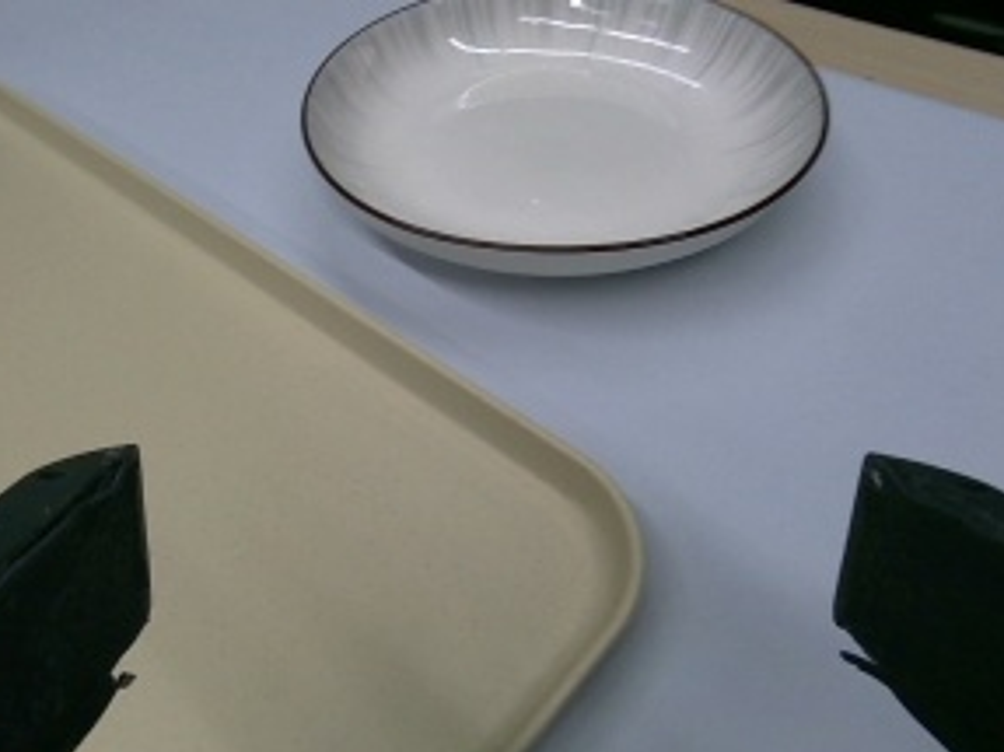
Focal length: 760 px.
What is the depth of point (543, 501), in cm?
19.6
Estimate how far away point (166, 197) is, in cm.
27.6
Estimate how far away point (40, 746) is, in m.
0.067
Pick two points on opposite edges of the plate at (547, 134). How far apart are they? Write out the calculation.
Actual size ≈ 17.0 cm
Opposite edges: (306, 138), (823, 138)
Size in the image = 823 - 306 = 517 px
